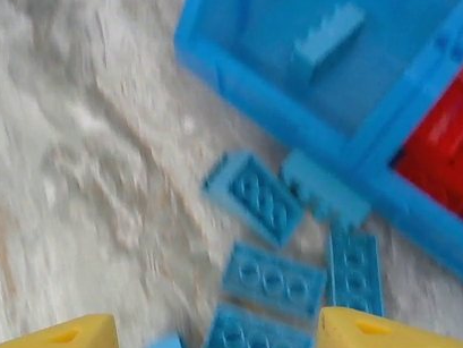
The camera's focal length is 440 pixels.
- If the gripper moves right, does it get farther from the light blue brick @ (284, 285)?
- No.
- Will the fingertips stop short of the light blue brick @ (284, 285) if the gripper is pushed forward 300 millimetres?
- No.
- To move toward the light blue lego @ (259, 345), should the gripper go up or down in the image?
- Down.
- In the camera's frame, what displacement brings the light blue brick @ (284, 285) to where the light blue lego @ (259, 345) is? Give left/right, up/down and forward/back. (Unit: millimetres)
- Left: 17 millimetres; down: 33 millimetres; back: 13 millimetres.
